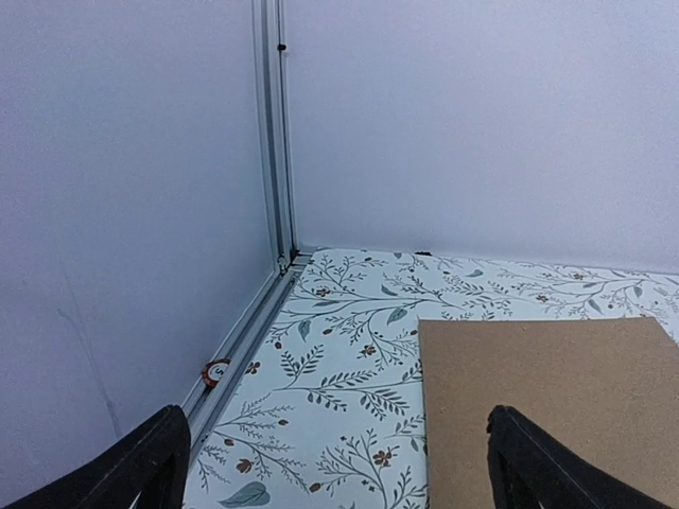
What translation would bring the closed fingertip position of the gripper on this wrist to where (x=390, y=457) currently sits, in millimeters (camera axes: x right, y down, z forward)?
(38, 94, 128)

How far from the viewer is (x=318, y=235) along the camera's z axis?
531 millimetres

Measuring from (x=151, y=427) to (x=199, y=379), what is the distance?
29.8 cm

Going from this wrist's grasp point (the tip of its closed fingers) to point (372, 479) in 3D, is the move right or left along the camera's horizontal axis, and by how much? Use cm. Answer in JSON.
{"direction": "right", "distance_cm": 2.4}

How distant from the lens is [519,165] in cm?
42.3

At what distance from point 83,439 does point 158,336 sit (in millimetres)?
114

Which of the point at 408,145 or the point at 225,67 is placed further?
the point at 408,145

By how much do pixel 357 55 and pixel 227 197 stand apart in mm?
238

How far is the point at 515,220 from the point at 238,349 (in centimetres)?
39.0

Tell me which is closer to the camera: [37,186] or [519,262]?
[37,186]

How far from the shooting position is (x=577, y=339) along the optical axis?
1.004 feet

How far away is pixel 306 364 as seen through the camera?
1.016 ft

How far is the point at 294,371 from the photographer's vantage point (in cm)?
30.2

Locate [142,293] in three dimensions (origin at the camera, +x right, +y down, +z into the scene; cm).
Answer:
(-15.6, 3.5, 26.1)

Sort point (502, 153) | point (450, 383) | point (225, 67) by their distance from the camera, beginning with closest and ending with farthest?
point (450, 383), point (225, 67), point (502, 153)

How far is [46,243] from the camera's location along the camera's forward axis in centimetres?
16.8

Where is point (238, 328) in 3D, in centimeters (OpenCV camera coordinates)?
(-11.7, 9.4, 41.3)

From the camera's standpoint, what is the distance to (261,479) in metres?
0.207

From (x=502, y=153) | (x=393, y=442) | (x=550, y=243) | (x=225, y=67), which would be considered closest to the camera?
(x=393, y=442)

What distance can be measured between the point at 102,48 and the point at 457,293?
1.355ft

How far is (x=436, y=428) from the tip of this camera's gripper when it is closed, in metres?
0.181

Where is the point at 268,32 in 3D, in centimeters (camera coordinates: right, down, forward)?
(-8.6, -27.8, 40.0)

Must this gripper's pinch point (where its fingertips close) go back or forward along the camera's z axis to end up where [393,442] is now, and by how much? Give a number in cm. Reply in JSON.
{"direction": "forward", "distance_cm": 13.9}

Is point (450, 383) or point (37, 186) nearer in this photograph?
point (37, 186)

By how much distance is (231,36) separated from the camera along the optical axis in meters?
0.348

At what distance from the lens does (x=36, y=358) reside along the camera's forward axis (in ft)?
0.521

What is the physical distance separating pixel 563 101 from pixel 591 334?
0.286 meters
